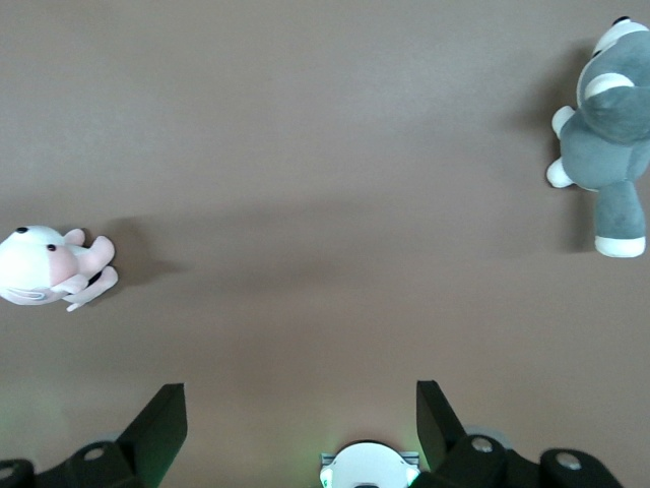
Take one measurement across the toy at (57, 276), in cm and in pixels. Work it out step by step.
True size: about 9.5 cm
Edges: (55, 300), (61, 235)
Apparent size = sqrt((61 - 55)^2 + (300 - 235)^2) = 65 px
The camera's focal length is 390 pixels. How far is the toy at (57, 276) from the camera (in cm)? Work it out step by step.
Depth = focal length * true size / apparent size = 390 * 9.5 / 65 = 57.0 cm
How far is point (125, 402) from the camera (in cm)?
76.3
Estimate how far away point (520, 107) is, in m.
0.55
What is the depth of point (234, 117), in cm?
59.9
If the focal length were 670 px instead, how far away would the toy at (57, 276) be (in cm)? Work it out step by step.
Depth = focal length * true size / apparent size = 670 * 9.5 / 65 = 97.9 cm
